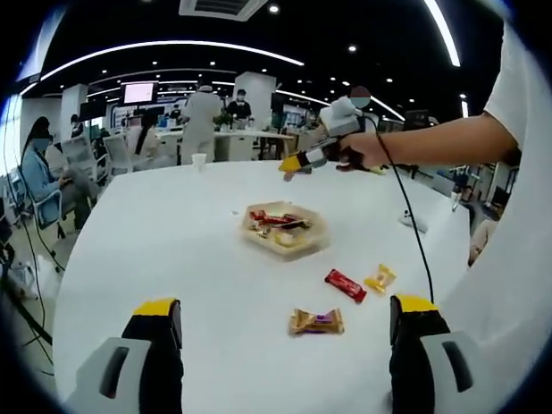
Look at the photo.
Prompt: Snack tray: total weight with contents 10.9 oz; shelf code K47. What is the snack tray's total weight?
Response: The snack tray's total weight with contents is 10.9 oz.

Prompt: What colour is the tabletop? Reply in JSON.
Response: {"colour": "white"}

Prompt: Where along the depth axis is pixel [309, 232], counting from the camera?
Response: 0.46 m.

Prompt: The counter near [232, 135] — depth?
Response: Depth: 2.61 m.

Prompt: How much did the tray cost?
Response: I can't tell the tray's price from a photo.

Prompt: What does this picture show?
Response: A wide-angle view of an office with a white table holding a tray of wrapped snacks and a few loose ones, gripper jaws at the bottom edge, and people in the background.

